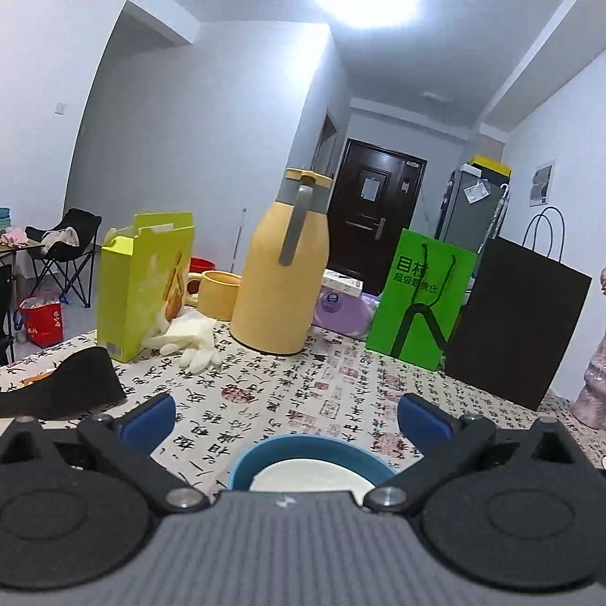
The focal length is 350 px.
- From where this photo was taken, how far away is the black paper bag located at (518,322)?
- It's about 65.2 centimeters away.
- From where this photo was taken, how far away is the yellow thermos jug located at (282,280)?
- It's about 58.0 centimeters away.
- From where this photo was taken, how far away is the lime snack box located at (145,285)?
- It's about 45.8 centimeters away.
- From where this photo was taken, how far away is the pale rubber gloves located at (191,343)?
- It's about 53.0 centimeters away.
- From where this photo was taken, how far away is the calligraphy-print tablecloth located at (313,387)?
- It's about 54.6 centimeters away.
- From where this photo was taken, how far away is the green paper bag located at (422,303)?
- It's about 72.7 centimeters away.
